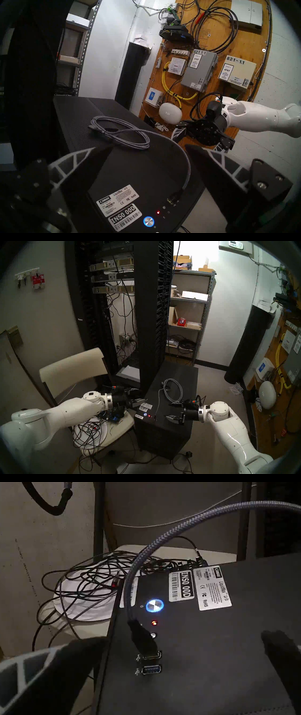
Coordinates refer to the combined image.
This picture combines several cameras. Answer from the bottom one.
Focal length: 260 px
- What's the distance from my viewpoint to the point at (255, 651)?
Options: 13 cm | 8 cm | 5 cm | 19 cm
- 19 cm
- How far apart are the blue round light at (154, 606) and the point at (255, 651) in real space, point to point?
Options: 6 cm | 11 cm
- 11 cm
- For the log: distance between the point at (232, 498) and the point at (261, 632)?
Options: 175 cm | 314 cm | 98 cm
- 98 cm
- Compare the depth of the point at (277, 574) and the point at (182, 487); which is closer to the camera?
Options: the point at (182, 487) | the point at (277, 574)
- the point at (277, 574)
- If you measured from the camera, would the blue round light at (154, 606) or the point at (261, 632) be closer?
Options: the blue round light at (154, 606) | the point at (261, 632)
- the point at (261, 632)
